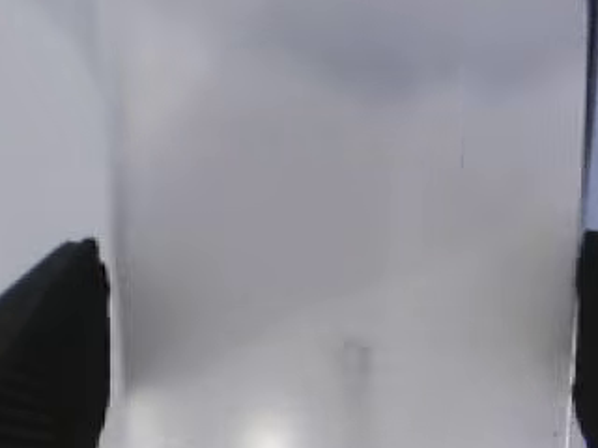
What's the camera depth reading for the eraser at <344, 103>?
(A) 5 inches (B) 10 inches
(A)
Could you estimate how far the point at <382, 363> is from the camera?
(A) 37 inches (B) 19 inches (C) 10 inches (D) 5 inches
(D)
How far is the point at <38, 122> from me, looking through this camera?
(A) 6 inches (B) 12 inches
(A)
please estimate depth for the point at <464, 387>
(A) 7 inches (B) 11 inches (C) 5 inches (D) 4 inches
(C)
